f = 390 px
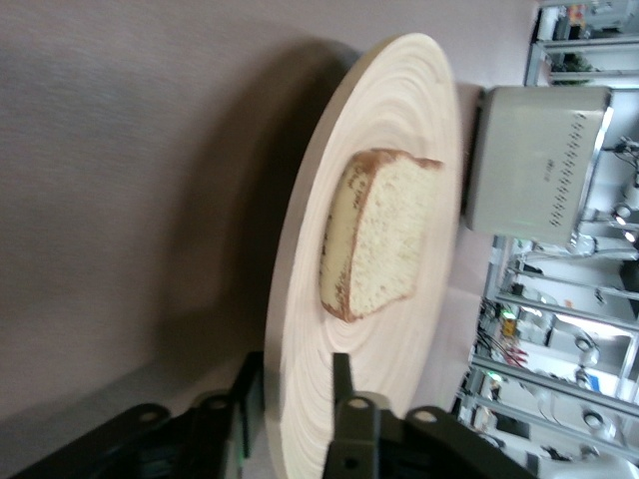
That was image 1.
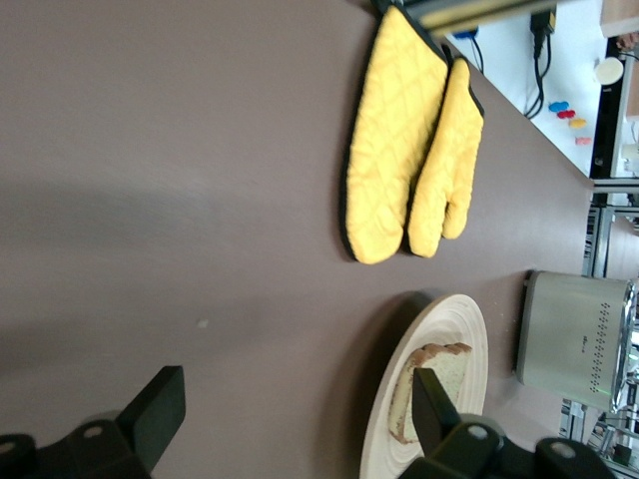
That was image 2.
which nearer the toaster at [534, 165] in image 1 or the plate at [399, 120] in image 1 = the plate
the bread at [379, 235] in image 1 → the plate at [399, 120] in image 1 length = 79 mm
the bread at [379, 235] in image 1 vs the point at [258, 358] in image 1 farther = the bread at [379, 235] in image 1
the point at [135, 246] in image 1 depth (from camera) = 132 mm
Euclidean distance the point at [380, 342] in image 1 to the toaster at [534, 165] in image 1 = 452 mm
